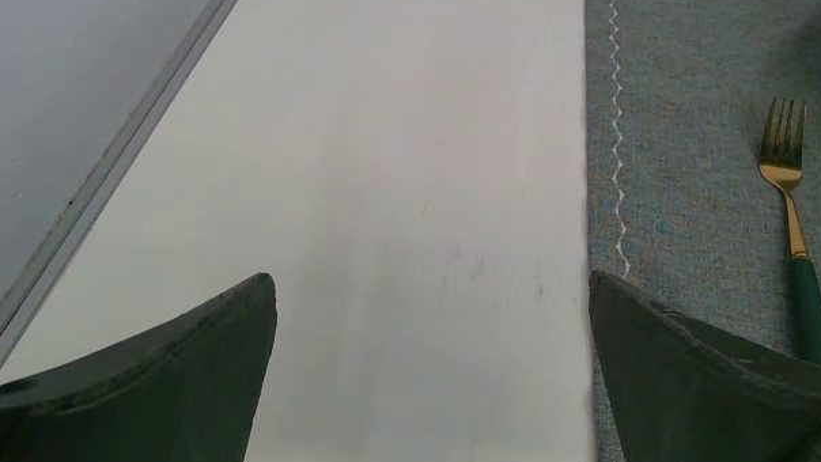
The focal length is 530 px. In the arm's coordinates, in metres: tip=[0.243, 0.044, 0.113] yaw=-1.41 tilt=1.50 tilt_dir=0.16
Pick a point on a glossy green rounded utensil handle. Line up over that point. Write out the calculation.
Glossy green rounded utensil handle: at (813, 336)
Going straight down, the gripper lands at: (436, 403)
Offset right in the image ≈ 0.179 m
Offset up in the image ≈ 0.027 m
Image right, in the arm's axes = (cos(yaw), sin(yaw)) = (cos(-1.41), sin(-1.41)) = (0.160, -0.987)
Image up, in the arm's axes = (-sin(yaw), cos(yaw)) = (0.987, 0.160)
Move = offset right × image right + offset up × image up = 0.179 × (0.160, -0.987) + 0.027 × (0.987, 0.160) = (0.055, -0.172) m
New position = tip + move = (0.243, 0.044) + (0.055, -0.172) = (0.298, -0.128) m
Length of the move = √(0.055² + (-0.172)²) = 0.181 m
Already lined up (within 0.02 m)? 0.181 ≥ 0.02, so no
